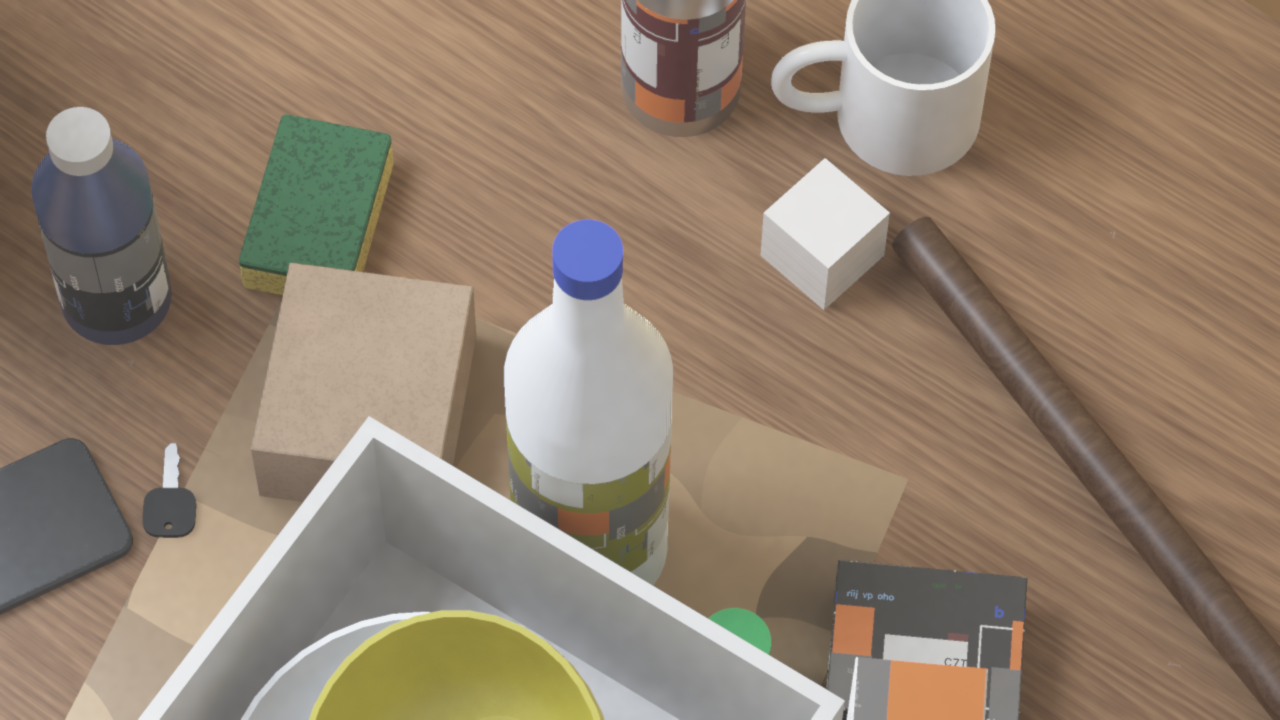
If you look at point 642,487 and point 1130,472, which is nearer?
point 642,487

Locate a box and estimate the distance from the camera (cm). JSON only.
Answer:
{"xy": [360, 371], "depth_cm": 192.3}

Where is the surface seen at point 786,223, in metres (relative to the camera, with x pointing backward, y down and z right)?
(-1.974, -0.068, 0.073)

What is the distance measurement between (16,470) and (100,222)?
145 mm

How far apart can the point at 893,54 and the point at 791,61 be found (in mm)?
97

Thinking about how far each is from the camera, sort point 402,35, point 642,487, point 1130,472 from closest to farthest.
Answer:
point 642,487 → point 1130,472 → point 402,35

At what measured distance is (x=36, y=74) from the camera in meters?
2.06

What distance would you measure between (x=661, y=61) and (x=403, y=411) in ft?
0.74

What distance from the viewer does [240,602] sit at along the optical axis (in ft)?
5.89

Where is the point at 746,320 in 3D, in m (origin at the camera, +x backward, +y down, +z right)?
(-2.000, -0.020, 0.054)

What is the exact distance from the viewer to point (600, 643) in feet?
6.16

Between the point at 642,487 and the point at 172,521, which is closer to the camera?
the point at 642,487

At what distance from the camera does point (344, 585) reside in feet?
6.28

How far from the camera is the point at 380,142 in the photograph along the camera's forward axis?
6.600ft

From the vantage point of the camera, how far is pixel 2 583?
1922mm

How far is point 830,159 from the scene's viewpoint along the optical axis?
6.702 feet

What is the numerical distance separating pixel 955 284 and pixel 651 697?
0.27 meters

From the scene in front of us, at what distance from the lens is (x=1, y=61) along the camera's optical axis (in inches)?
81.33

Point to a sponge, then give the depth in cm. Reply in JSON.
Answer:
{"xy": [315, 201], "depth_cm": 199.6}
